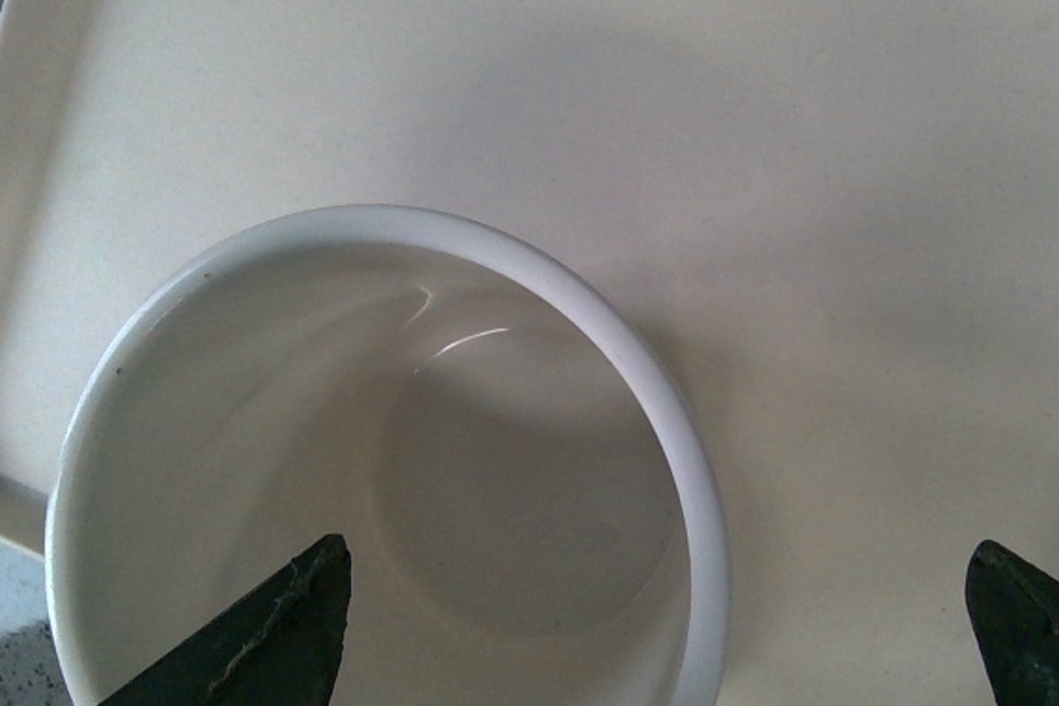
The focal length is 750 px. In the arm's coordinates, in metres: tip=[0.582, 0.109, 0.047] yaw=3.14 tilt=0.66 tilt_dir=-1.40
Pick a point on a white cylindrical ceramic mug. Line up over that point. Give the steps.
White cylindrical ceramic mug: pixel (396, 380)
Going straight down, the gripper lands at: (674, 530)
Gap right in the picture ≈ -0.067 m
Gap up in the picture ≈ 0.035 m
Picture right, in the arm's axes = (cos(yaw), sin(yaw)) = (cos(3.14), sin(3.14)) = (-1.000, 0.002)
Picture up, in the arm's axes = (-sin(yaw), cos(yaw)) = (-0.002, -1.000)
Move = gap right × picture right + gap up × picture up = -0.067 × (-1.000, 0.002) + 0.035 × (-0.002, -1.000) = (0.067, -0.035) m
Target = tip + move = (0.582, 0.109) + (0.067, -0.035) = (0.649, 0.074) m
Length of the move = √(0.067² + (-0.035)²) = 0.076 m
Lined up to begin with (within 0.02 m)? 0.076 ≥ 0.02, so no
